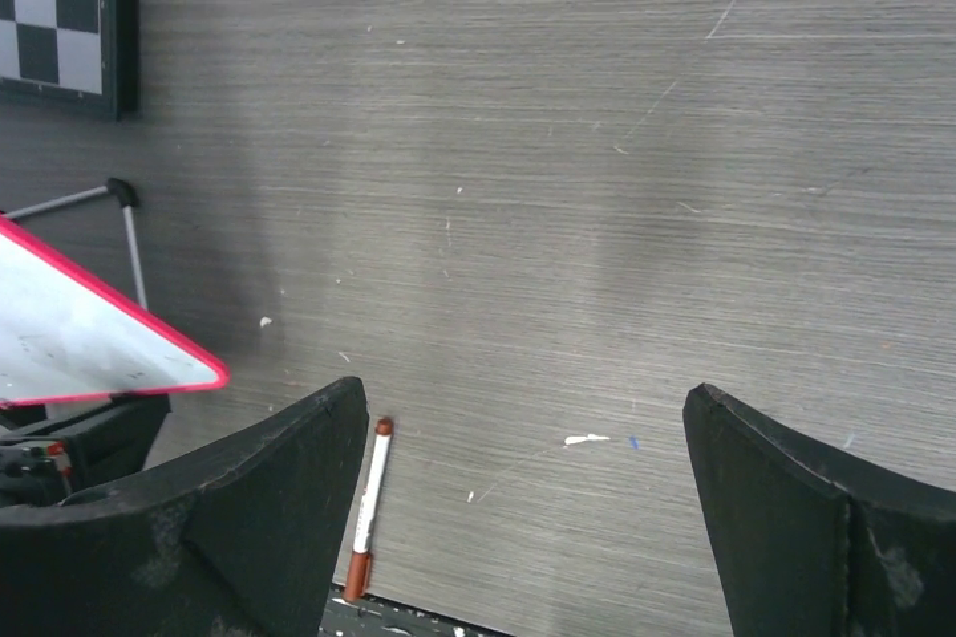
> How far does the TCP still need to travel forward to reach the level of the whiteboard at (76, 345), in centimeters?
13.2 centimeters along the approach axis.
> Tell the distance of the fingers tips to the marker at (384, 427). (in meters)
Close to 0.252 meters.
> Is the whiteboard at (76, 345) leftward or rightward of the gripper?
I'm going with left.
